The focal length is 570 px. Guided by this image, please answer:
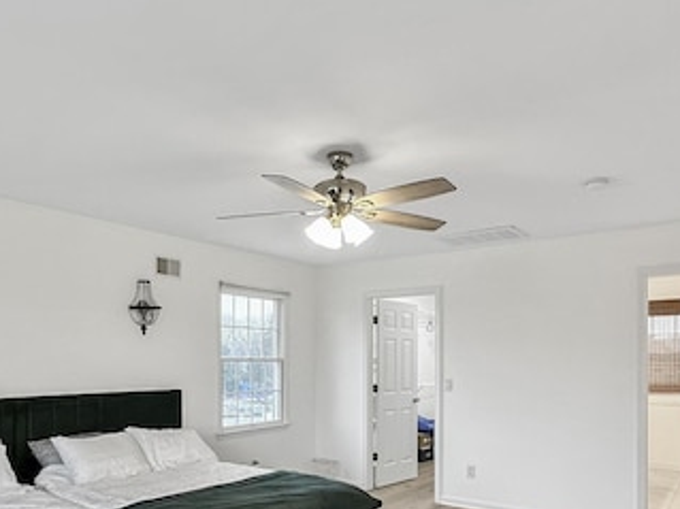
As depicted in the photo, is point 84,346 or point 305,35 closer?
point 305,35

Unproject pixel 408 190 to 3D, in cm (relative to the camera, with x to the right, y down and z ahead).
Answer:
(30, -26, 274)

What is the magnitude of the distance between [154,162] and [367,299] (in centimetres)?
330

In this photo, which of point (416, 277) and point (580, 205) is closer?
point (580, 205)

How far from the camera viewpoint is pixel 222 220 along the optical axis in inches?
172

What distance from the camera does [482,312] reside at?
5.36m

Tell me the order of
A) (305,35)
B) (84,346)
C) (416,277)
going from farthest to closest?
(416,277)
(84,346)
(305,35)

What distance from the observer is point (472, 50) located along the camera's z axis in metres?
2.18

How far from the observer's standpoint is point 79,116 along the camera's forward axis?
263 cm

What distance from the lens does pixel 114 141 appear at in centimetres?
291

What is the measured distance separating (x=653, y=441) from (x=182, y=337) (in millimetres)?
6180

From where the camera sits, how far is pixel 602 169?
3.42 metres

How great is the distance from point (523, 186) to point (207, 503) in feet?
8.67

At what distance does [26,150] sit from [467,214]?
286cm

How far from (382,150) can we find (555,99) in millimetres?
814

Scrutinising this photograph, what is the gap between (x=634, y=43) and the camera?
2181 mm

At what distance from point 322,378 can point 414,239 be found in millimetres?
2087

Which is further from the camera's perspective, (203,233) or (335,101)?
(203,233)

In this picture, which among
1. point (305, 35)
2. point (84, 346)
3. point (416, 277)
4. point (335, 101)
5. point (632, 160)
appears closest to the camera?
point (305, 35)

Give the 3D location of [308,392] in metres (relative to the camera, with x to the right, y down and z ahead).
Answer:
(-0.37, 1.56, 6.15)

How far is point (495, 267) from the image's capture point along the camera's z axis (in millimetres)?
5367

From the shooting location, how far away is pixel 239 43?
2091mm

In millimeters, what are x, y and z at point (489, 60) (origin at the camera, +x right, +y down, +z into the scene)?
(520, -663, 2253)
